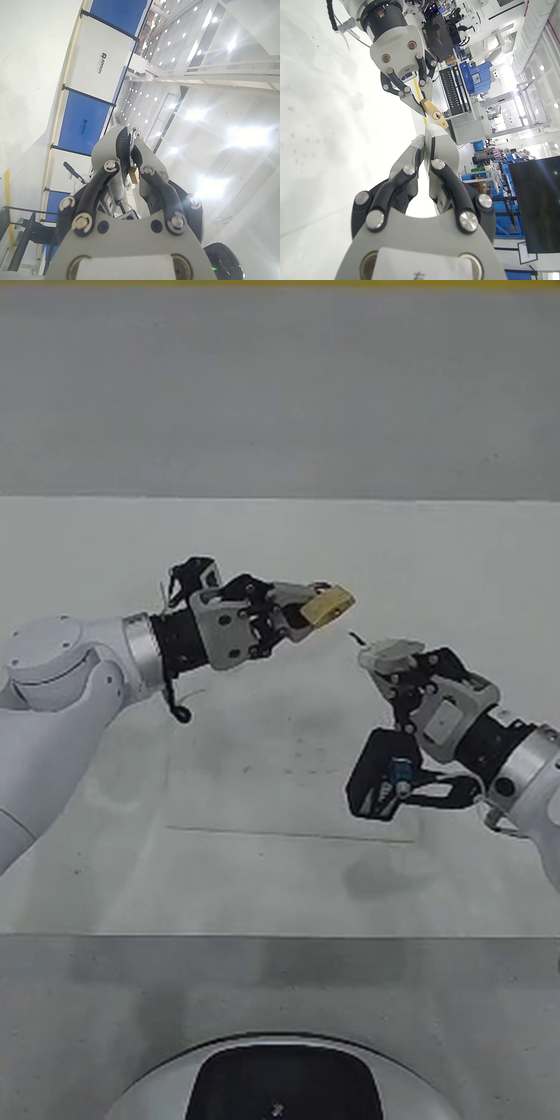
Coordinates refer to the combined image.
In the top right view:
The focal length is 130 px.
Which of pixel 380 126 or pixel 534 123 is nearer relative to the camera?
pixel 380 126

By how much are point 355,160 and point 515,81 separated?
27.945 feet

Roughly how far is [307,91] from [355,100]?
11.3 centimetres

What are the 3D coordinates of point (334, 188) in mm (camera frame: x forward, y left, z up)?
(255, 178, -101)

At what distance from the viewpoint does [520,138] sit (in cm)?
534.1

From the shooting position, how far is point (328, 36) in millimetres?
303

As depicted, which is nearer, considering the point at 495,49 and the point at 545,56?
the point at 545,56

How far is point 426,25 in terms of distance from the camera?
334.1cm

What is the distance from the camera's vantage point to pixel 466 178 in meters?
3.05

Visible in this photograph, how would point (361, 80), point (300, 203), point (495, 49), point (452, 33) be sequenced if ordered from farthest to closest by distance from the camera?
point (495, 49) → point (452, 33) → point (361, 80) → point (300, 203)

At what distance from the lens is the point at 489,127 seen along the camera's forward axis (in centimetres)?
267.7

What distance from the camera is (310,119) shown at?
0.24 meters

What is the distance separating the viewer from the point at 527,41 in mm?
4798

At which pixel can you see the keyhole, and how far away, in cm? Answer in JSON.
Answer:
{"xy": [437, 115], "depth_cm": 17.5}

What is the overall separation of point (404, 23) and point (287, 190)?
12.55 inches

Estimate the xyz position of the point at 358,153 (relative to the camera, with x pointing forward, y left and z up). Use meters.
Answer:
(0.317, 0.156, -0.033)

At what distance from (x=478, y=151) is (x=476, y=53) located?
551.0cm

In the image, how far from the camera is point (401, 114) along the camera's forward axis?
19.99 inches
